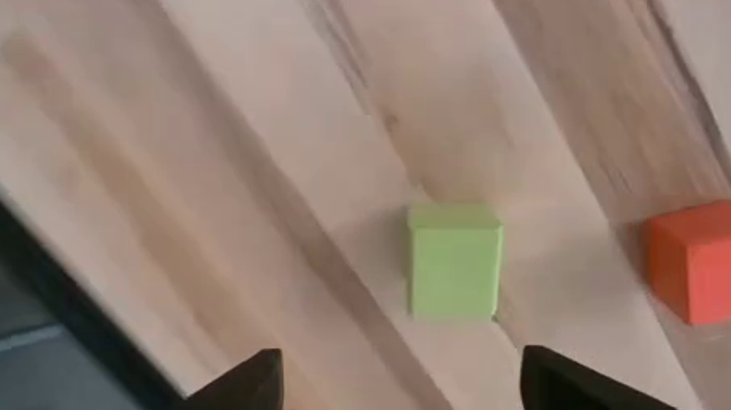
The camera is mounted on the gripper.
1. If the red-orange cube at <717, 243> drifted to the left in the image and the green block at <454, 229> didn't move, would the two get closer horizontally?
Yes
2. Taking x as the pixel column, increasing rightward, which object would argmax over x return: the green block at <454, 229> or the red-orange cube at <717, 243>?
The red-orange cube
